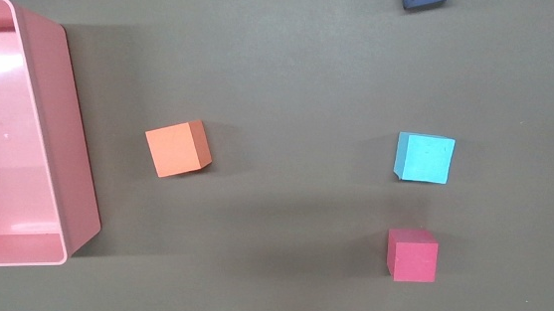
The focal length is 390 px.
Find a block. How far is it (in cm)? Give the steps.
Position in the image: (180, 151)
Opposite edges: (151, 155), (207, 142)
Size in pixels = √((207 - 151)² + (155 - 142)²) = 57 px
Actual size ≈ 7.5 cm
Depth = focal length × actual size / size in pixels = 390 × 7.5 / 57 = 51.3 cm
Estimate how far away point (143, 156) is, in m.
0.564
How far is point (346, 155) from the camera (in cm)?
56.0
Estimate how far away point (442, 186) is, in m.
0.569
